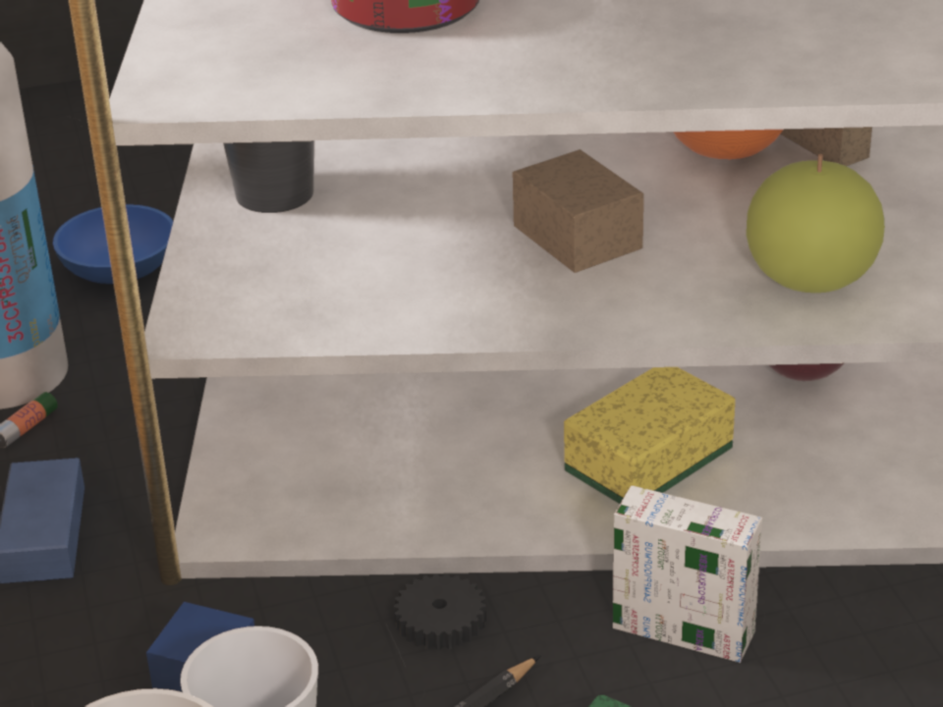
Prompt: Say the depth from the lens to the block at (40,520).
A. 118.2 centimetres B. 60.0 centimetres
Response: A. 118.2 centimetres

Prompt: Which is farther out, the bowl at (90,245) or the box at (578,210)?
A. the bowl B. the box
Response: A. the bowl

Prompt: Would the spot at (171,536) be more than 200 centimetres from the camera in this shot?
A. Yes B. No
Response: B. No

